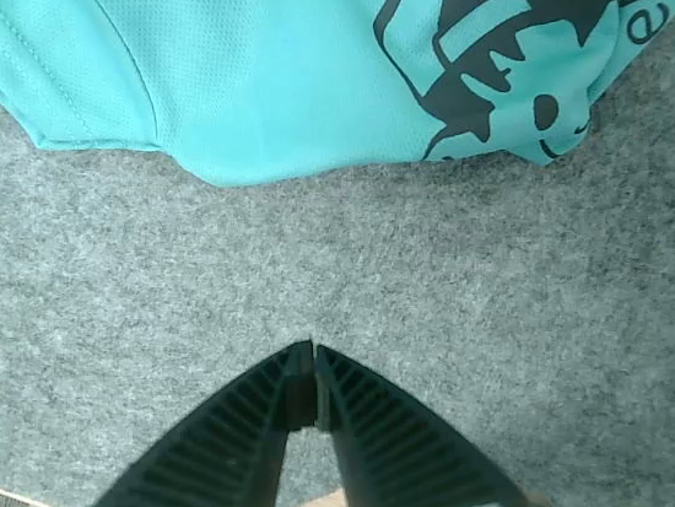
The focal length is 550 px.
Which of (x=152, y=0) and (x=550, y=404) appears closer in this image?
(x=152, y=0)

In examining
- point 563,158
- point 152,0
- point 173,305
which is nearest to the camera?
point 152,0

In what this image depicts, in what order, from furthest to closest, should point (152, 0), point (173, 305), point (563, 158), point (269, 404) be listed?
point (173, 305) → point (563, 158) → point (152, 0) → point (269, 404)

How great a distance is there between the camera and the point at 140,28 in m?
0.169

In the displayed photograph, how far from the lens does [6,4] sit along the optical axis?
0.178 meters

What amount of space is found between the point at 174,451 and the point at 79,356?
158 millimetres

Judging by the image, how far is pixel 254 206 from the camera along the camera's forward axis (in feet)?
0.688

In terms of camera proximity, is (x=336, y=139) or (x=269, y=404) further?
(x=336, y=139)

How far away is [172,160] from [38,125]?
0.045m

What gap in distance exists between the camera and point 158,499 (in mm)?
82

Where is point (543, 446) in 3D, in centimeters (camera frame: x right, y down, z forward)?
(8.8, 8.3, 23.5)

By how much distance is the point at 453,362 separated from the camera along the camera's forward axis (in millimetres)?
224

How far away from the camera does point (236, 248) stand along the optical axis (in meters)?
0.215

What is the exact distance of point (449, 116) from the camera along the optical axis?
0.157 meters

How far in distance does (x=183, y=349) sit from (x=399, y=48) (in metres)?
0.144

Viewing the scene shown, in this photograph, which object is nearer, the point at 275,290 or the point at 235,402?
the point at 235,402

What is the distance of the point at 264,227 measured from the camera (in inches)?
8.34

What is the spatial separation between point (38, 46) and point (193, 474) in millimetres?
159

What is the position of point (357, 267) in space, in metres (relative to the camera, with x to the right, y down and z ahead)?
(0.008, 0.005, 0.215)

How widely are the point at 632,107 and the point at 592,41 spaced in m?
0.036

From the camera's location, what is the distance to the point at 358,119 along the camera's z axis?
0.165m

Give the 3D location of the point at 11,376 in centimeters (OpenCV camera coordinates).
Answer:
(-13.6, 5.1, 23.3)

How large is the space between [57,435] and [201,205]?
0.123 metres
